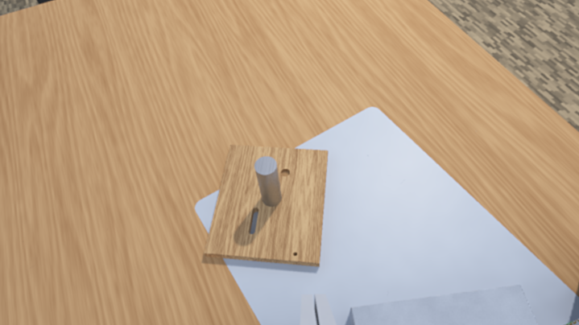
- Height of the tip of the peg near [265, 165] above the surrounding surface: 6.8 cm
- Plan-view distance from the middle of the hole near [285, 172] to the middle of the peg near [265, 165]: 3.9 cm
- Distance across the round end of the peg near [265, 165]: 2.3 cm
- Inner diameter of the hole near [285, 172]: 1.1 cm
